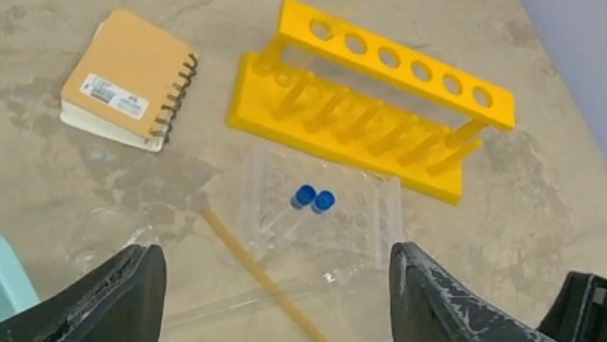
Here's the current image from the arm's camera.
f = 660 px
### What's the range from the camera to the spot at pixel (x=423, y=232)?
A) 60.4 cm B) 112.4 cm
A) 60.4 cm

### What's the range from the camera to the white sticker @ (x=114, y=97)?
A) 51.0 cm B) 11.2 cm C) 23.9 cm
A) 51.0 cm

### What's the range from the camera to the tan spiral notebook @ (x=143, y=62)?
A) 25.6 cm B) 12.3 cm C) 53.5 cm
C) 53.5 cm

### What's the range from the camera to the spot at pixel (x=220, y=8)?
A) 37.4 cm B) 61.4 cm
B) 61.4 cm

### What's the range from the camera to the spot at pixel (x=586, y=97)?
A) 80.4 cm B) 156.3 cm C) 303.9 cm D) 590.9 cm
A) 80.4 cm

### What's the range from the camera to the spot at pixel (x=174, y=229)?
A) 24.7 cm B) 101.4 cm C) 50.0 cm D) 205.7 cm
C) 50.0 cm

